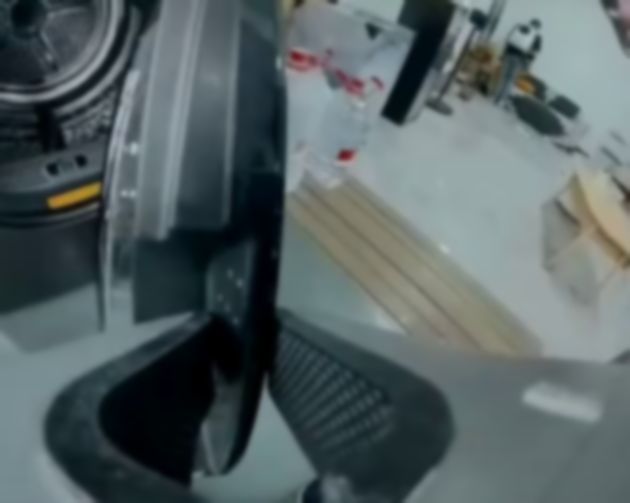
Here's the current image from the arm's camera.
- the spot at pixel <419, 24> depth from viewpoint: 1.9 m
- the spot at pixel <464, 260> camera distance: 1.6 m
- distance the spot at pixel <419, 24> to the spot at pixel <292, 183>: 1.8 m
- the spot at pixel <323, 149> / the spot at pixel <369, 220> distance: 0.4 m
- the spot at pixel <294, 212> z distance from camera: 1.1 m
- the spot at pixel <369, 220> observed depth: 1.4 m
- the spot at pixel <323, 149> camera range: 1.2 m
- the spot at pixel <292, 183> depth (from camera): 1.2 m
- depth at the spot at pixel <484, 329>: 1.1 m
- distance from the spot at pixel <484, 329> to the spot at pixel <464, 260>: 0.5 m
